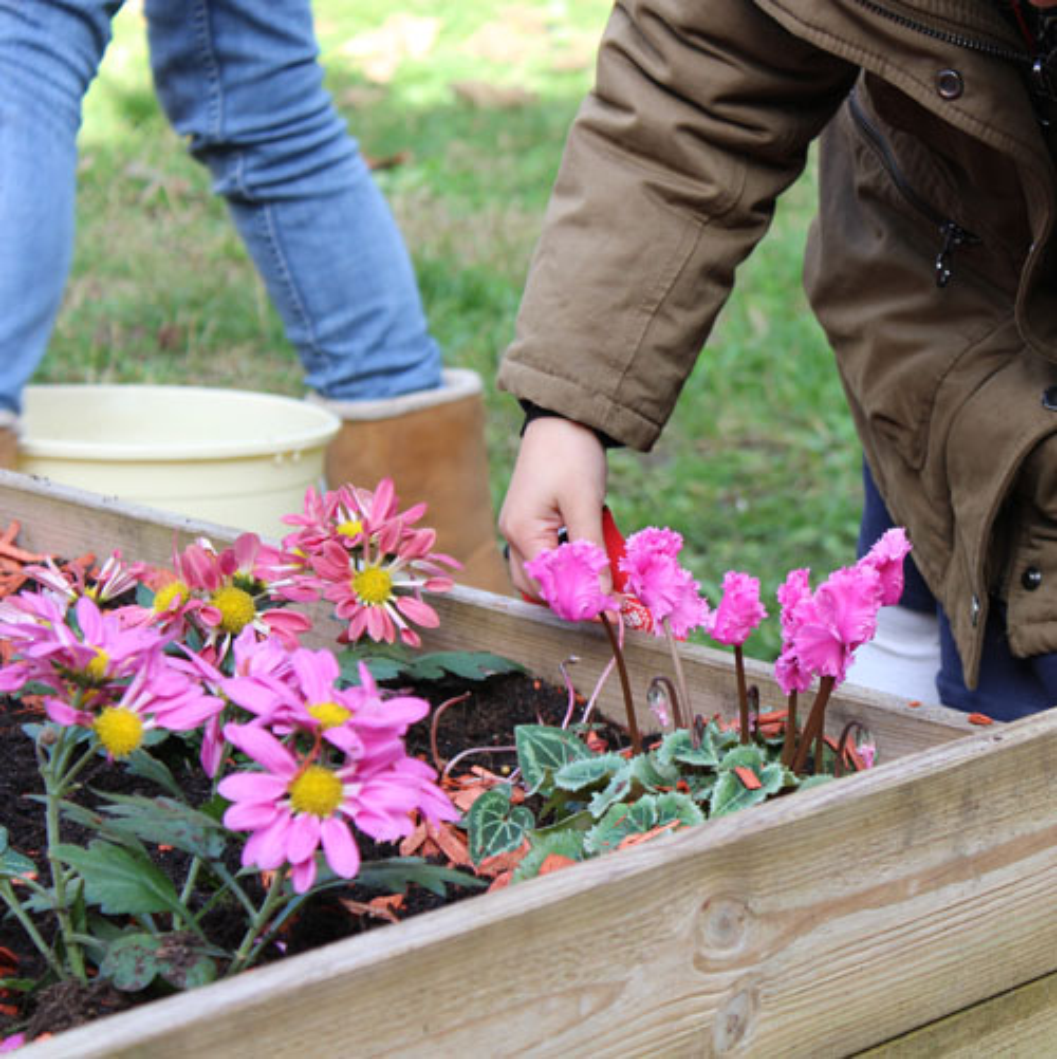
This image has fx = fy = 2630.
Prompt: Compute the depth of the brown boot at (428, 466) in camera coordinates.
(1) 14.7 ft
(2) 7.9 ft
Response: 2

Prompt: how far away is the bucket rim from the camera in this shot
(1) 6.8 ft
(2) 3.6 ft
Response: 1

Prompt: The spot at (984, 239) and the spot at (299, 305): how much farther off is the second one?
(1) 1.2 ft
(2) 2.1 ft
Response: 2

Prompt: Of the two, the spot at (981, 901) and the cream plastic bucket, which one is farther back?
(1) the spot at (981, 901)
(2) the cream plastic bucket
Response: 2

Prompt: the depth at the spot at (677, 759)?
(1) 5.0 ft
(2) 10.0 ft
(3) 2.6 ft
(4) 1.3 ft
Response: 1

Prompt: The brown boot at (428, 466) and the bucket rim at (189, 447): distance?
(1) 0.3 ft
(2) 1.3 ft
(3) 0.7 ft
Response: 2

